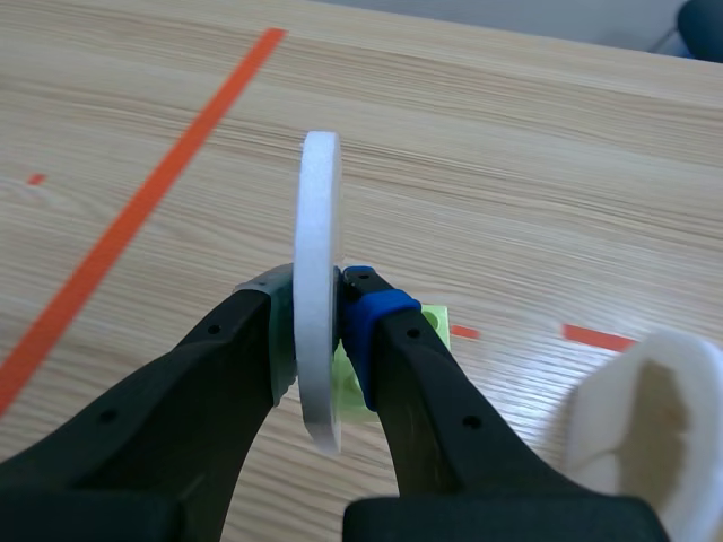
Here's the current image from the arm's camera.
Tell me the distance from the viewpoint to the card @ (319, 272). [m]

The estimated depth of the card @ (319, 272) from the camera is 0.084 m.

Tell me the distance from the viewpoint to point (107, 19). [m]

The estimated depth of point (107, 19) from the camera is 0.421 m.

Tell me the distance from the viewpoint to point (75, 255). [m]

The estimated depth of point (75, 255) from the camera is 0.268 m.

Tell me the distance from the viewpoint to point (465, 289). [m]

The estimated depth of point (465, 289) from the camera is 0.260 m.

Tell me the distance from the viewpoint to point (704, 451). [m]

The estimated depth of point (704, 451) from the camera is 0.125 m.

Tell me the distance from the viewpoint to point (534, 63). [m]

The estimated depth of point (534, 63) from the camera is 0.393 m.

